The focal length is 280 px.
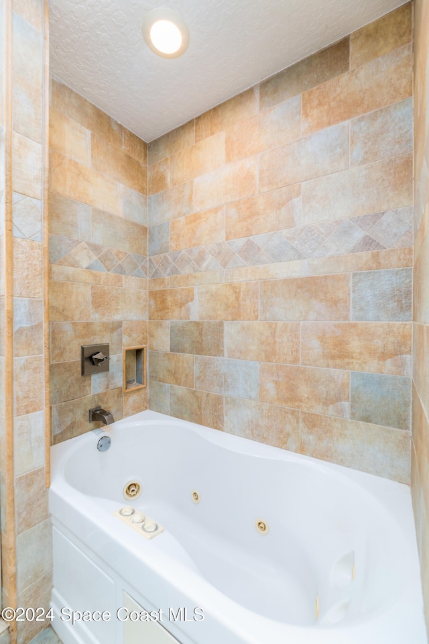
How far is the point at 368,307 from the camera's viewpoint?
121 cm

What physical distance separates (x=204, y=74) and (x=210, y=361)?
4.99 feet

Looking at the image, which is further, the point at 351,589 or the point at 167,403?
the point at 167,403

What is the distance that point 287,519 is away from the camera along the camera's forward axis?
1299mm

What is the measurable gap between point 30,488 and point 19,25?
171 centimetres

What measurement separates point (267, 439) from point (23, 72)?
188 cm

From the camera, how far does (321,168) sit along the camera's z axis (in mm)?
1320

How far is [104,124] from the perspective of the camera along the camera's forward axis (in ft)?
5.62

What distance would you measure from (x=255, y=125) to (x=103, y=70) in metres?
0.80

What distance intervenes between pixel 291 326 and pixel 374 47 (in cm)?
123

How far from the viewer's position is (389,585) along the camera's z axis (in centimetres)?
73

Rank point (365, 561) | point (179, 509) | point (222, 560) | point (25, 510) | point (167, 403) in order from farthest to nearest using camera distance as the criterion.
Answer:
point (167, 403)
point (179, 509)
point (222, 560)
point (25, 510)
point (365, 561)

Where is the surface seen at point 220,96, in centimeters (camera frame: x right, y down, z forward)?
(3, -126, 159)

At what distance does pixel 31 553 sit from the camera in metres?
1.11

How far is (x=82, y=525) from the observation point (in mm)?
1007

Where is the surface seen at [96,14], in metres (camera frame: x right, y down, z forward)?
(-0.48, -1.25, 1.16)

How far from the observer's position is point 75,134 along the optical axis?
5.17ft

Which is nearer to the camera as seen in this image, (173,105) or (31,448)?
(31,448)

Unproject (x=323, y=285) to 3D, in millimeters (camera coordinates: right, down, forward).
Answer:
(505, -169, 1316)

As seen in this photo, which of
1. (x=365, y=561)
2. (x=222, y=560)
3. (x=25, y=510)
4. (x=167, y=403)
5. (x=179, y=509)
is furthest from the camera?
(x=167, y=403)

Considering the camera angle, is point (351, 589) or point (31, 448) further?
point (31, 448)

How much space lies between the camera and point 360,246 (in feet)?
4.03

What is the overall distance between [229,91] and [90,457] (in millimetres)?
2135
